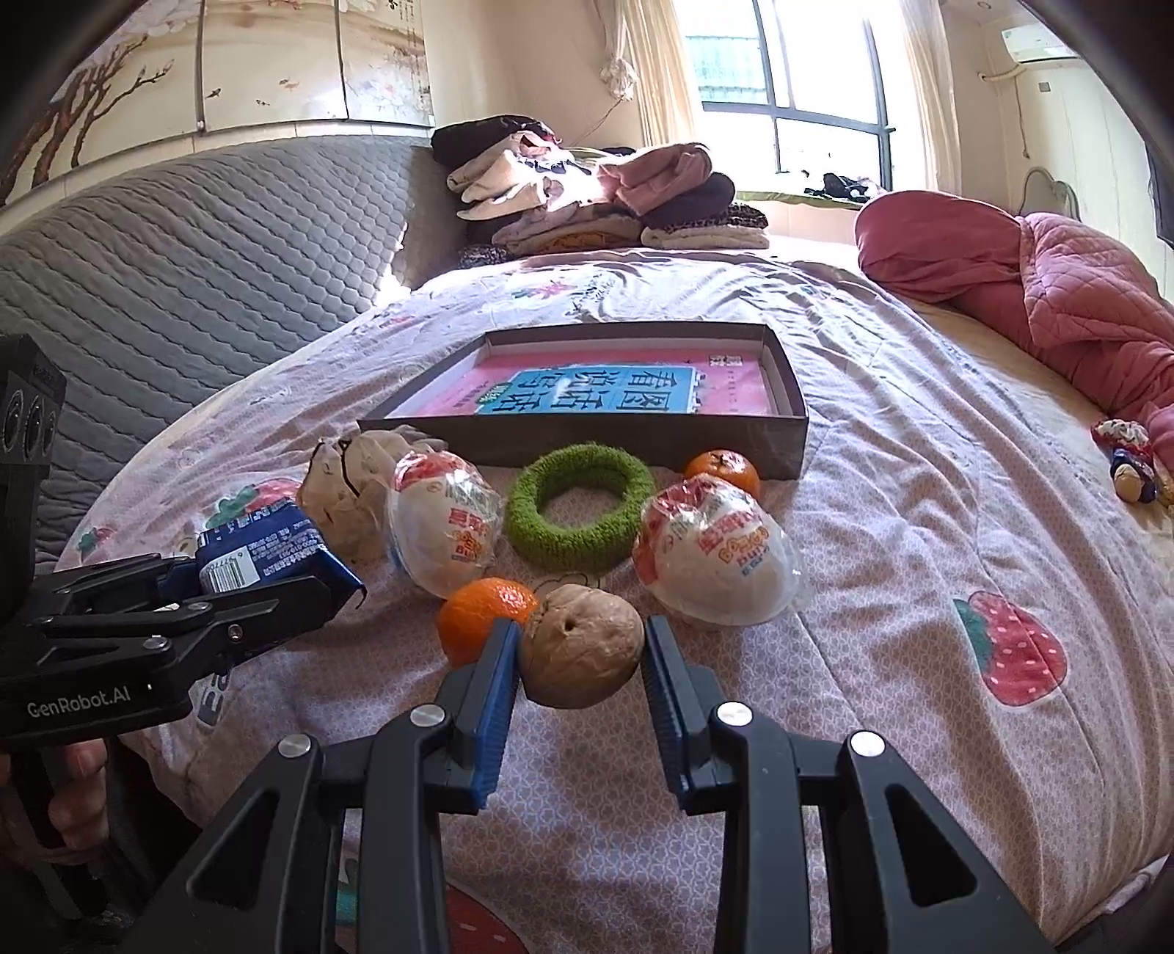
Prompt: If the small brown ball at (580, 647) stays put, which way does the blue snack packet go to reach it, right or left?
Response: Right

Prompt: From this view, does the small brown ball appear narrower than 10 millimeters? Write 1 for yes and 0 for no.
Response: 0

